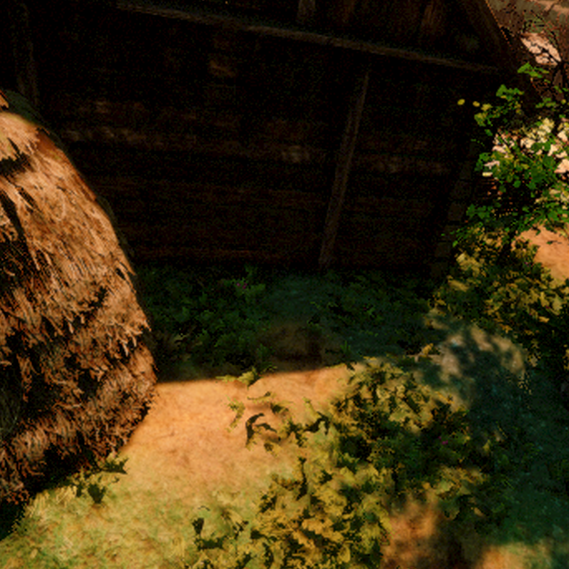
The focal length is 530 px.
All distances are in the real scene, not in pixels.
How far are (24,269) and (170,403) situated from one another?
2.22 m

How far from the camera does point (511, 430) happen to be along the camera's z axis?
22.6ft

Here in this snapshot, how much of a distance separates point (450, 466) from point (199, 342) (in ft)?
10.8

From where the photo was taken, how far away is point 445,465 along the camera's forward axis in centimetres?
617

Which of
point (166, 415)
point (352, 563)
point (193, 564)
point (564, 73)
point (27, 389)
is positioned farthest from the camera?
point (564, 73)

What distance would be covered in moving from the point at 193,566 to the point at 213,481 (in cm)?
72

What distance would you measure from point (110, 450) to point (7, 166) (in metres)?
2.62

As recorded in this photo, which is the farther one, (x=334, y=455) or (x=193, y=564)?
(x=334, y=455)

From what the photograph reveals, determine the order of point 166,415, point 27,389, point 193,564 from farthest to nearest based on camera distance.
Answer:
point 166,415, point 193,564, point 27,389

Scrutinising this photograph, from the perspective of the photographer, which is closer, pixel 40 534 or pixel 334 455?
pixel 40 534

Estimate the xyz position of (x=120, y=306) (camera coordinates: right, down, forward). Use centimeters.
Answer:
(-141, 16, 516)

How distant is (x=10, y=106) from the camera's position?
454 cm

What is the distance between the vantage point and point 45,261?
176 inches

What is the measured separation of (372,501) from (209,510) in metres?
1.68

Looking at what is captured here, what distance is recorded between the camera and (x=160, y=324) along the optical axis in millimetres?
6979

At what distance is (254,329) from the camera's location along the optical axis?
24.1 feet

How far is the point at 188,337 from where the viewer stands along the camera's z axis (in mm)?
6929

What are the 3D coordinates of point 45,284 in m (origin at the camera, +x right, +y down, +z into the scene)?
(-1.75, -0.03, 4.43)

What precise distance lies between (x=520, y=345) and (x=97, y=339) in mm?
6196

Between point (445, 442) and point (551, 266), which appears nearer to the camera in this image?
point (445, 442)

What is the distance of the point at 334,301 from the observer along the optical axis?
826 centimetres

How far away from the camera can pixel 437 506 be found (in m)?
5.78

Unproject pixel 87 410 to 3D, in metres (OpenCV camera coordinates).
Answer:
(-1.58, 1.02, 4.93)
